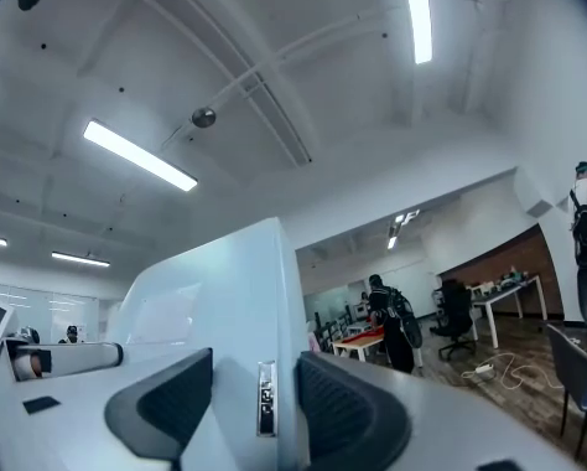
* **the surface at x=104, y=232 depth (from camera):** 2.842 meters
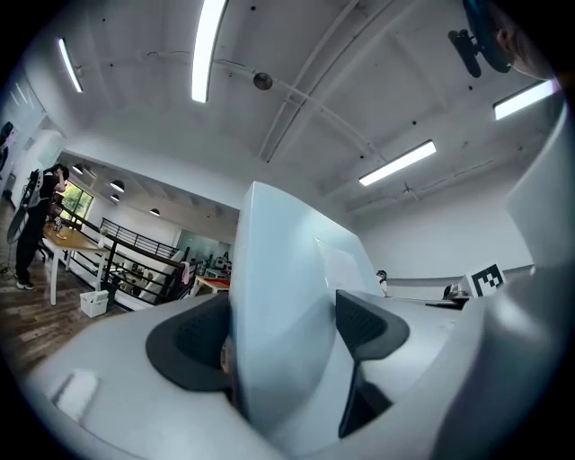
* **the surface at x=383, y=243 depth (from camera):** 2.793 meters
